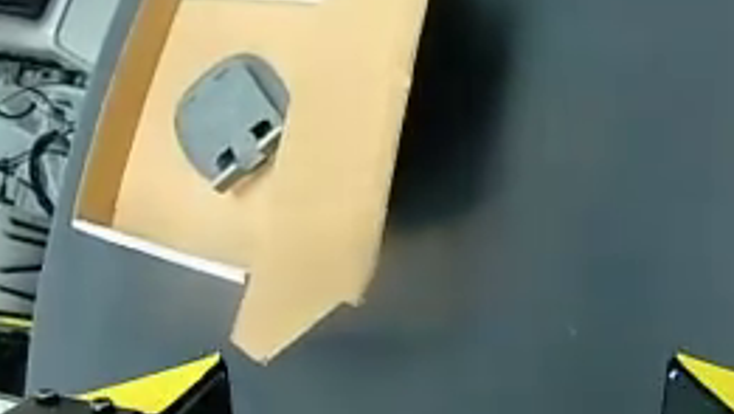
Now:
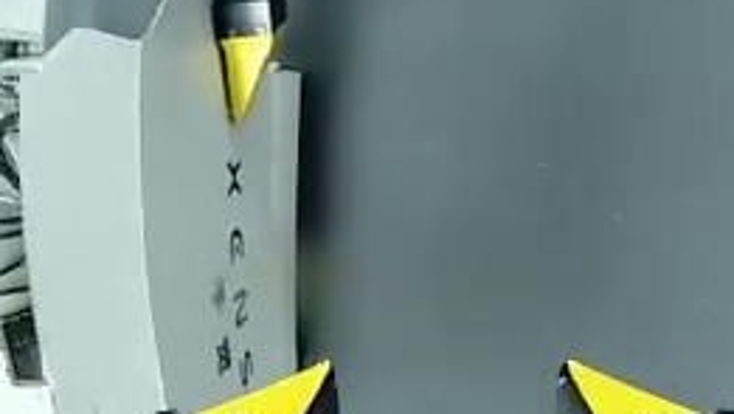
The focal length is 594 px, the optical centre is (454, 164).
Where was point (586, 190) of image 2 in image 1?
[538, 124]
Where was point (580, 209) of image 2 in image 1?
[532, 140]
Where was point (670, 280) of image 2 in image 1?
[613, 215]
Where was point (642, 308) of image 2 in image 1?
[585, 239]
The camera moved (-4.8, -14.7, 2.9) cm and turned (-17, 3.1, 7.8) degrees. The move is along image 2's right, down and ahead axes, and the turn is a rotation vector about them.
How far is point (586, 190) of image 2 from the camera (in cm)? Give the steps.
In image 1: (538, 124)
Lens distortion: small
Without the rotation = (538, 124) rotated by (17, -3.1, -7.8) degrees = (491, -71)
Disparity in y = -71 − 190 = -261 px
Pixels from centre = -71 − 164 = -235 px
Depth = (focal length × move down − pixels from centre × move ahead) ÷ disparity = (594 × (-14.7) − (-235) × 2.9) ÷ (-261) = (-8731.8 − (-681.5)) ÷ (-261) = -8050.3 ÷ (-261) = 30.8 cm
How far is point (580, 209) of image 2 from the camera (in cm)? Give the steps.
In image 1: (532, 140)
Lens distortion: small
Without the rotation = (532, 140) rotated by (17, -3.1, -7.8) degrees = (486, -52)
Disparity in y = -52 − 209 = -261 px
Pixels from centre = -52 − 164 = -216 px
Depth = (focal length × move down − pixels from centre × move ahead) ÷ disparity = (594 × (-14.7) − (-216) × 2.9) ÷ (-261) = (-8731.8 − (-626.4)) ÷ (-261) = -8105.4 ÷ (-261) = 31.1 cm
